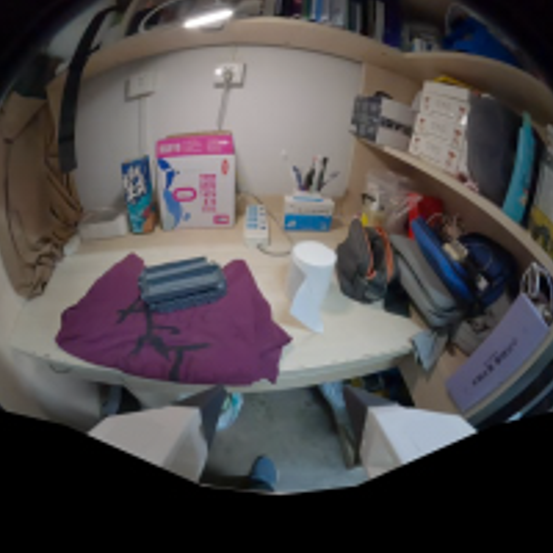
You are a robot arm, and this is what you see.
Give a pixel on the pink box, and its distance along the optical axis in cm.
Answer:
[197, 178], 59.4 centimetres
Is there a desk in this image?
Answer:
yes
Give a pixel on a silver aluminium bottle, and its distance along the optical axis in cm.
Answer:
no silver aluminium bottle visible
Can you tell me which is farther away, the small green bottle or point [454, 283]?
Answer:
not in frame
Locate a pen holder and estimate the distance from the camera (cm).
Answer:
[308, 205], 68.1 centimetres
